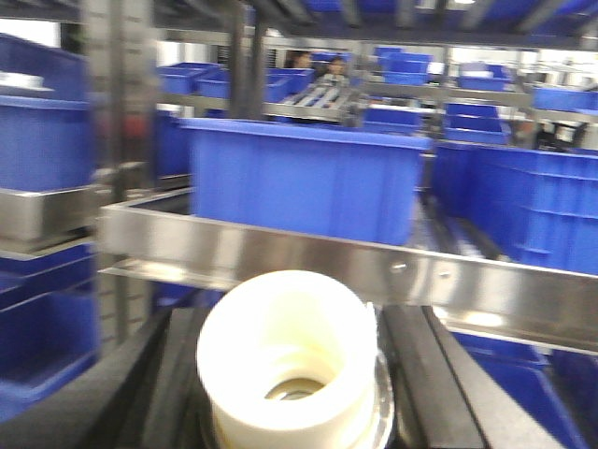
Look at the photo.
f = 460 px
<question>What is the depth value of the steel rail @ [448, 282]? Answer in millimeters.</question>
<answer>Around 606 mm.</answer>
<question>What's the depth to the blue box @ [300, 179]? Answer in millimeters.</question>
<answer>I'd estimate 638 mm.</answer>
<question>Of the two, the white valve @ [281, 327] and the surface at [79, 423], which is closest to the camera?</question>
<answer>That would be the surface at [79, 423].</answer>
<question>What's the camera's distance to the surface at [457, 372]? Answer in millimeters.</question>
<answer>86 mm, roughly.</answer>
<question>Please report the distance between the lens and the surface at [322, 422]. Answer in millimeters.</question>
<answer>It's about 78 mm away.</answer>
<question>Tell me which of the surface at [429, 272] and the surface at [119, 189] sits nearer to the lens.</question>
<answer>Looks like the surface at [429, 272].</answer>
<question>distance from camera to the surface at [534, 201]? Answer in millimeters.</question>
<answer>That's 635 mm.</answer>
